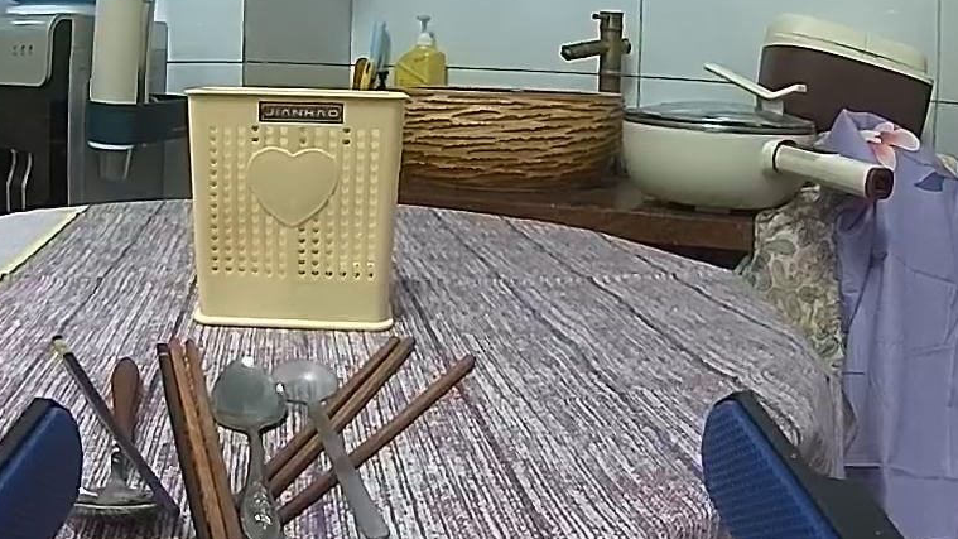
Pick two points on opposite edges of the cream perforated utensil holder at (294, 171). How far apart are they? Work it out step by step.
True size ~ 13.0 cm
Edge pixels: (193, 205), (393, 210)
Size in the image = sqrt((393 - 193)**2 + (210 - 205)**2) = 200 px
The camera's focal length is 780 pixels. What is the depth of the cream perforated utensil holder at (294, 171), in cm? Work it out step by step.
Distance from the camera = focal length * true size / size in the image = 780 * 13.0 / 200 = 50.7 cm
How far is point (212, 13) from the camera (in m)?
1.259
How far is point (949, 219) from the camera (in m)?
0.786
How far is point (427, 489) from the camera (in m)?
0.308
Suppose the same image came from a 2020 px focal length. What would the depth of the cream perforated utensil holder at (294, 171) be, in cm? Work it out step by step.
Distance from the camera = focal length * true size / size in the image = 2020 * 13.0 / 200 = 131.3 cm
